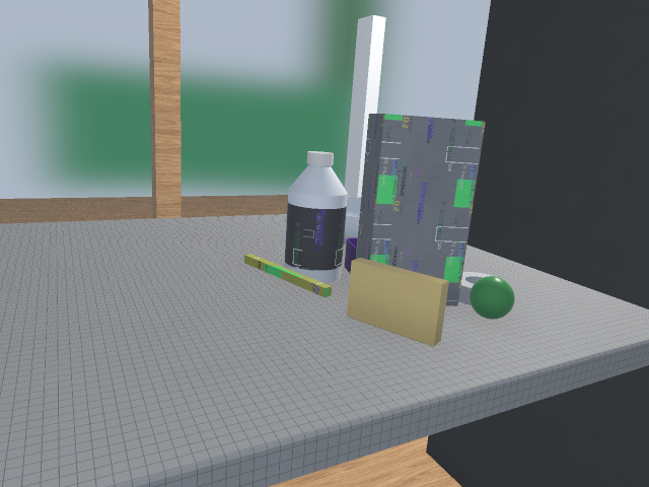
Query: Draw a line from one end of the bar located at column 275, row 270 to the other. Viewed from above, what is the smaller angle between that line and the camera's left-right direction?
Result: 45 degrees
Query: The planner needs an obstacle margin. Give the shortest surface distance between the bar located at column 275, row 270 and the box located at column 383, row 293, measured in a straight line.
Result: 46 mm
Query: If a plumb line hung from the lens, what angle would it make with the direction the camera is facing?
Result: 75 degrees
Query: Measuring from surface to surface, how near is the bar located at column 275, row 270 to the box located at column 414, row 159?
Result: 32 mm
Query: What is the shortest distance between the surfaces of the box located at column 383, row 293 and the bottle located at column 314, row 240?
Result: 88 mm
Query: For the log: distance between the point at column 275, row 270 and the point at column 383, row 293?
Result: 171 mm
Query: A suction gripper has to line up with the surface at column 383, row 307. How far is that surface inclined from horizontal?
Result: 90 degrees
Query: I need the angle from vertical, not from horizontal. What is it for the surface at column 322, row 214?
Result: 0 degrees
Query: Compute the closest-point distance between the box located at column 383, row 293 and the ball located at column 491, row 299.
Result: 69 mm
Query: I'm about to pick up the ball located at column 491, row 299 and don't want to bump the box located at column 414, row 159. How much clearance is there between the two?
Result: 14 mm
